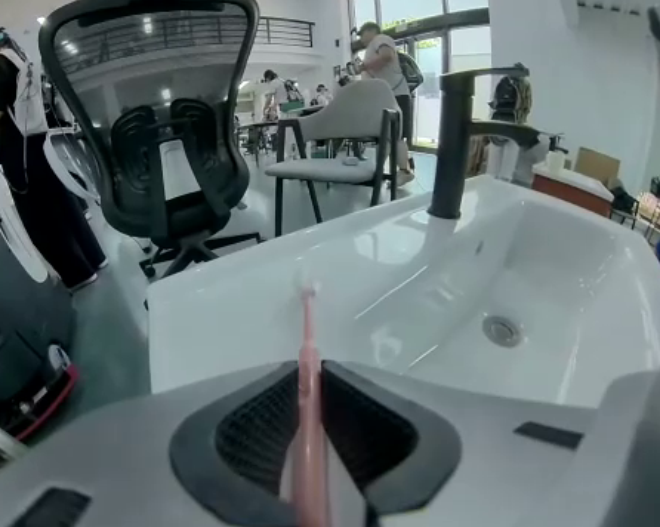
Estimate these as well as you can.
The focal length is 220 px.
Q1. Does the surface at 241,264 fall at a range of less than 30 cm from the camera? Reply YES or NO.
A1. YES

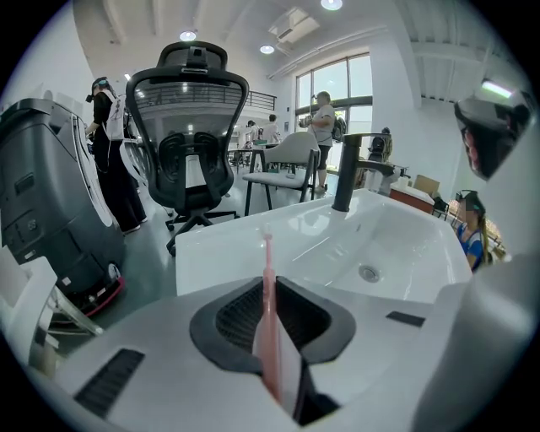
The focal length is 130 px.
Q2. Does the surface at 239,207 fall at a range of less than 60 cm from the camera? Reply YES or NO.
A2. NO

